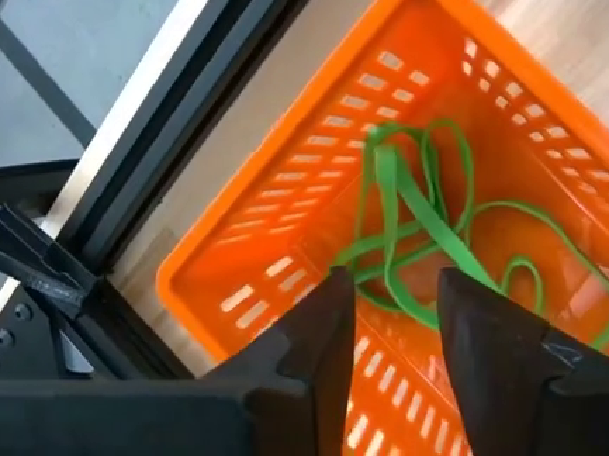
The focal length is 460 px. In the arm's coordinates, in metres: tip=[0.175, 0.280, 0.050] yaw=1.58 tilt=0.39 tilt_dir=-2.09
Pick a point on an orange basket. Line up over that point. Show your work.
Orange basket: at (428, 62)
Spot straight below the gripper: (433, 242)
Error right in the picture ≈ 0.001 m
Error up in the picture ≈ 0.056 m
Picture right, in the arm's axes = (cos(yaw), sin(yaw)) = (cos(1.58), sin(1.58)) = (-0.009, 1.000)
Picture up, in the arm's axes = (-sin(yaw), cos(yaw)) = (-1.000, -0.009)
Move = error right × picture right + error up × picture up = 0.001 × (-0.009, 1.000) + 0.056 × (-1.000, -0.009) = (-0.056, 0.000) m
New position = tip + move = (0.175, 0.280) + (-0.056, 0.000) = (0.119, 0.280) m
Distance to move = √((-0.056)² + 0.000²) = 0.056 m
Already lined up (within 0.02 m)? 0.056 ≥ 0.02, so no
